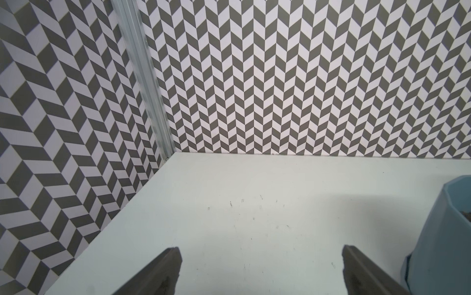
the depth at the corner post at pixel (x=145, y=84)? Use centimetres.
Approx. 41.6 cm.

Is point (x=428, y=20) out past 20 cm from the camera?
Yes.

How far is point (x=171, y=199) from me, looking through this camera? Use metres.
Approx. 0.338 m.

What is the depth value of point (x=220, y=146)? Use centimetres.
Approx. 50.8 cm.

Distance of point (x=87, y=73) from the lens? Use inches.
Approx. 11.6 in.

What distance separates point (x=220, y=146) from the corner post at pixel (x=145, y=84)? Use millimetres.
Approx. 247 mm.

